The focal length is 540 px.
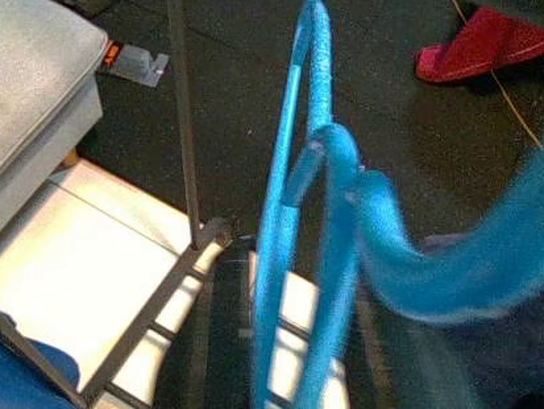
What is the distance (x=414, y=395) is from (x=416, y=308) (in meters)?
0.01

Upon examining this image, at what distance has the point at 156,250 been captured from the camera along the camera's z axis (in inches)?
41.41

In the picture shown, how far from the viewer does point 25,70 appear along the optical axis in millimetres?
781

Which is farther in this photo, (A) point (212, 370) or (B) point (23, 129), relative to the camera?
(B) point (23, 129)

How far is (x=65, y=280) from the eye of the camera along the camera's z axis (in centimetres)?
99.7

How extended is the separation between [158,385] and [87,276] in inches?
39.19

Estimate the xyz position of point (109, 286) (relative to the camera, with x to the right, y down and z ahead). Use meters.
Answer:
(-0.306, 0.155, 0.999)

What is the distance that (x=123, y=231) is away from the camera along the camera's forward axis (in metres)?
1.06

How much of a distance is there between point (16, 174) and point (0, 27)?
0.783 feet

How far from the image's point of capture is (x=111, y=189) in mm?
1112

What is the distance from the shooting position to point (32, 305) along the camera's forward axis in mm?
964

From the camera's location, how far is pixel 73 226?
3.469ft

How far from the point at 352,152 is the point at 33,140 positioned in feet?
2.71

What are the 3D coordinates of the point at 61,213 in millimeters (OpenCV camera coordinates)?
(-430, 17, 1068)

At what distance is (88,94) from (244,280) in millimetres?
919

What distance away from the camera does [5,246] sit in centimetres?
101.7

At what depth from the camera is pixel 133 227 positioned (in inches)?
42.19

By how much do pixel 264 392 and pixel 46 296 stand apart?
3.278 ft

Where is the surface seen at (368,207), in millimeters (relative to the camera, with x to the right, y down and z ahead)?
(12, 0, 70)
